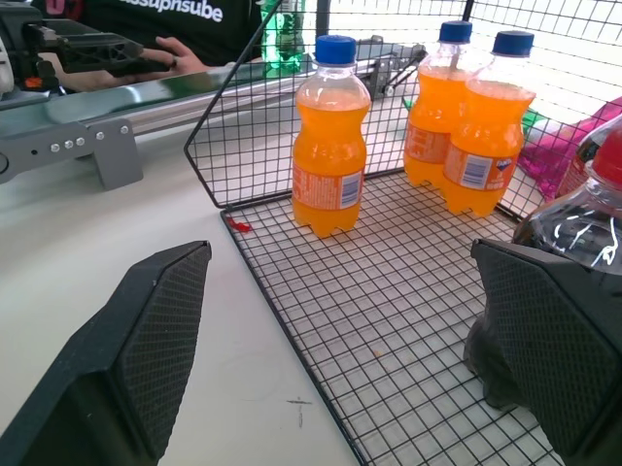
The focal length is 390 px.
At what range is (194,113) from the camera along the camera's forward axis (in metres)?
0.442

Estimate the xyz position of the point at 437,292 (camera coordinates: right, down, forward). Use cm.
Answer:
(10.1, 4.9, 29.6)

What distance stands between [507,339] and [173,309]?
0.073 m

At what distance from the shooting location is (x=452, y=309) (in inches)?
11.13

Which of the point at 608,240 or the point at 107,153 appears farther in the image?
the point at 107,153

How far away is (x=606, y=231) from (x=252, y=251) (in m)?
0.245

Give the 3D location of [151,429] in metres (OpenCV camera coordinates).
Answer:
(-0.026, 0.034, 0.063)

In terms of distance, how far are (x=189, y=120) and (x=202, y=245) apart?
389mm

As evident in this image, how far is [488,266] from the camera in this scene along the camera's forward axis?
3.79 inches

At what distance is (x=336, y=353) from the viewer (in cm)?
25.0

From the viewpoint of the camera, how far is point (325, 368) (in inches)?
9.48

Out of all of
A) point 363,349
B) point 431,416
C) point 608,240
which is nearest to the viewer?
point 608,240

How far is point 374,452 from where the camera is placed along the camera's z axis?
0.201 meters

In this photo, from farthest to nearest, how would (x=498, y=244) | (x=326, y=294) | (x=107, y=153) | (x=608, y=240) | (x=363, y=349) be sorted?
1. (x=107, y=153)
2. (x=326, y=294)
3. (x=363, y=349)
4. (x=608, y=240)
5. (x=498, y=244)

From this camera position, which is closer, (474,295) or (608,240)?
(608,240)

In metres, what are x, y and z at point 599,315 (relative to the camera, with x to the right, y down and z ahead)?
(0.049, 0.015, 0.064)

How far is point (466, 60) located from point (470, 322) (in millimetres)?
241

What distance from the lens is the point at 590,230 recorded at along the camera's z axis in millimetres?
161

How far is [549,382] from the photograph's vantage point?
7.2 centimetres

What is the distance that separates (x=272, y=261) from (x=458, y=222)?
0.606 feet

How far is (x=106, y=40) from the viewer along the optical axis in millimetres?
377

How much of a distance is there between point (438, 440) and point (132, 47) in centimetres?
44.2
